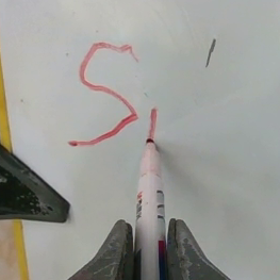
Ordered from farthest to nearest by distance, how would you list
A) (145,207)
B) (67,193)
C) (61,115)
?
(67,193)
(61,115)
(145,207)

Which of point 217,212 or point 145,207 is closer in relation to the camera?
point 145,207

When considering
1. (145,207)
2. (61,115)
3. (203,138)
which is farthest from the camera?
(61,115)

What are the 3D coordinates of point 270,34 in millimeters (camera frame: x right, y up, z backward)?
(46, 37, -163)

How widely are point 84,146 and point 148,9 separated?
74 mm

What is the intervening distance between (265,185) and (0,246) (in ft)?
0.841

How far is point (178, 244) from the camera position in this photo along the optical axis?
118 millimetres

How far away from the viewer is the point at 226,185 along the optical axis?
0.651 feet

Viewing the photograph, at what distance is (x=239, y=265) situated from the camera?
216mm

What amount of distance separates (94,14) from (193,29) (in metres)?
0.042

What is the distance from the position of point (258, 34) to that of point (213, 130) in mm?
43

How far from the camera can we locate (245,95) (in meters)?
0.176

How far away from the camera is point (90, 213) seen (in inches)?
9.44

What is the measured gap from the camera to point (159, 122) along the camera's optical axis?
198mm

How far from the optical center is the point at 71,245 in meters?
0.256

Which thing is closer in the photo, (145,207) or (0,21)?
(145,207)

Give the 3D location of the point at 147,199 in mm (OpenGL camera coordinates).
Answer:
(3, -21, -159)

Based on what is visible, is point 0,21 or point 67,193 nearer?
point 0,21

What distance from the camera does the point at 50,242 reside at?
263 millimetres

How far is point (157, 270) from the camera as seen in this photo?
0.396 feet

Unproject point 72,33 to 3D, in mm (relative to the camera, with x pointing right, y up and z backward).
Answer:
(-27, 44, -196)

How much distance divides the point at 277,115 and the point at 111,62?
0.071 metres
